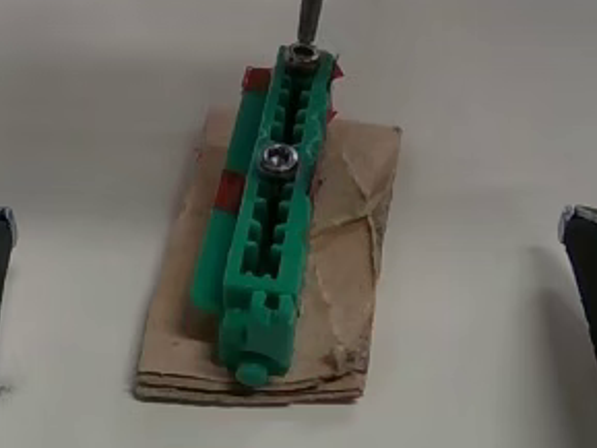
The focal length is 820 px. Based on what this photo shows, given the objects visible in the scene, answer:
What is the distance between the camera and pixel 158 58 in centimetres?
13.7

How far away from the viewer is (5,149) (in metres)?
0.121

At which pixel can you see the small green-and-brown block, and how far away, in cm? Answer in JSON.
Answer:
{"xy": [273, 224], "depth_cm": 9.9}

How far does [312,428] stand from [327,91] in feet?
0.144

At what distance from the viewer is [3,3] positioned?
0.482 feet

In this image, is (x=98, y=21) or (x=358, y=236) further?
(x=98, y=21)

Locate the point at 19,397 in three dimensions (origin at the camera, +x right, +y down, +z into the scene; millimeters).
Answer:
(-33, 20, 95)

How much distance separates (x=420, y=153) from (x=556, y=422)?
0.146 ft

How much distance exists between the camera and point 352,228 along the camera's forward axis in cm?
10.9

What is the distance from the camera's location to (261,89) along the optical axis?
115 millimetres

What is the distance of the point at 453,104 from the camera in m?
0.131

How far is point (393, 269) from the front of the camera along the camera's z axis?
0.109 metres

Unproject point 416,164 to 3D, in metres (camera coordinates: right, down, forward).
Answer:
(0.017, -0.009, 0.122)

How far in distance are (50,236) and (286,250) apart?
3.7 cm

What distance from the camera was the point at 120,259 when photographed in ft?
0.357

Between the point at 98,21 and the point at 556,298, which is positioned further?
the point at 98,21

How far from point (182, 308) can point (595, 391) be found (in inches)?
1.95
